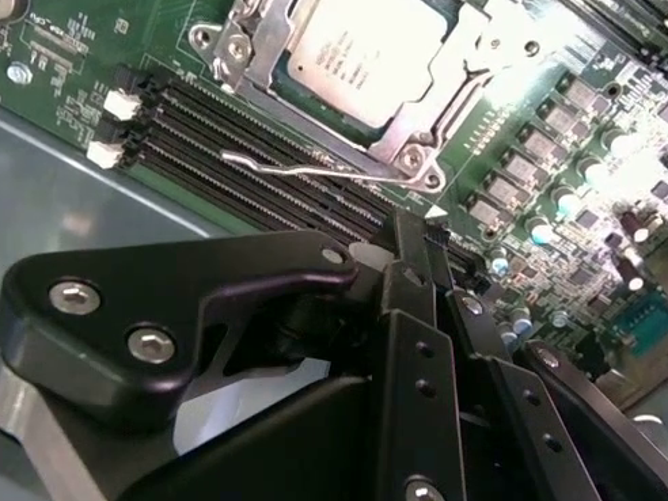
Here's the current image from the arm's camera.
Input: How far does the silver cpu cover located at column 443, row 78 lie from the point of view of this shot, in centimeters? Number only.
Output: 17.6
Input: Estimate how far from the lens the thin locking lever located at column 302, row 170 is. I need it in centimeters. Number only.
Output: 20.5
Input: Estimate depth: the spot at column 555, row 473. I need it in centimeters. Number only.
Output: 7.4
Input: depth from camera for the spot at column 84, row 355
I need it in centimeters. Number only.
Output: 6.7
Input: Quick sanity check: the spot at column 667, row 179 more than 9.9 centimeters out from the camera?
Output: yep
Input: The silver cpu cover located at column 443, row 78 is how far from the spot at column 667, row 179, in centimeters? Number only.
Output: 9.3
